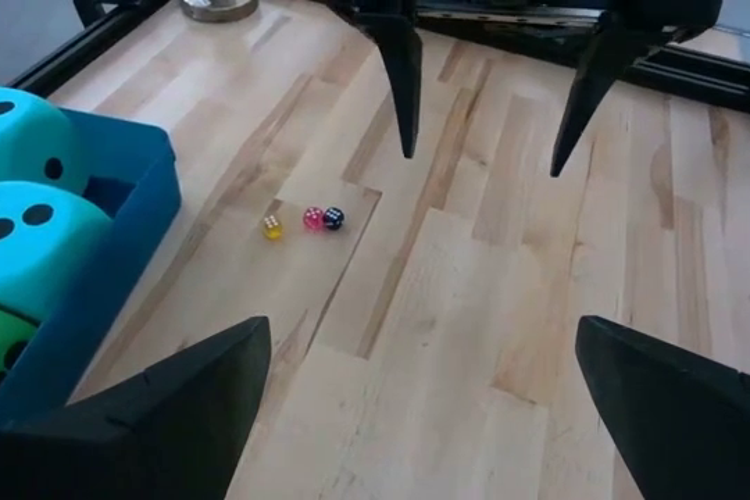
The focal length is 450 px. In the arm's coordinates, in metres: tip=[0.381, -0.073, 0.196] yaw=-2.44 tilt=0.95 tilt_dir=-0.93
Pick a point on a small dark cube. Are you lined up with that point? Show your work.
Small dark cube: pixel (334, 215)
Spot straight below the gripper: (375, 472)
Offset right in the image: about -0.039 m
Offset up in the image: about 0.195 m
Image right, in the arm's axes = (cos(yaw), sin(yaw)) = (cos(-2.44), sin(-2.44)) = (-0.764, -0.645)
Image up, in the arm's axes = (-sin(yaw), cos(yaw)) = (0.645, -0.764)
Move = offset right * image right + offset up * image up = -0.039 * (-0.764, -0.645) + 0.195 * (0.645, -0.764) = (0.156, -0.124) m
New position = tip + move = (0.381, -0.073) + (0.156, -0.124) = (0.537, -0.197) m
Distance to move = sqrt(0.156^2 + (-0.124)^2) = 0.199 m
Lined up (within 0.02 m)? 0.199 >= 0.02, so no
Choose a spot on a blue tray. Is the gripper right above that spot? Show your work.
Blue tray: pixel (121, 161)
Spot straight below the gripper: (375, 472)
Offset right in the image: about -0.219 m
Offset up in the image: about 0.229 m
Image right, in the arm's axes = (cos(yaw), sin(yaw)) = (cos(-2.44), sin(-2.44)) = (-0.764, -0.645)
Image up, in the arm's axes = (-sin(yaw), cos(yaw)) = (0.645, -0.764)
Move = offset right * image right + offset up * image up = -0.219 * (-0.764, -0.645) + 0.229 * (0.645, -0.764) = (0.315, -0.034) m
New position = tip + move = (0.381, -0.073) + (0.315, -0.034) = (0.696, -0.107) m
Distance to move = sqrt(0.315^2 + (-0.034)^2) = 0.317 m
Lined up (within 0.02 m)? 0.317 >= 0.02, so no
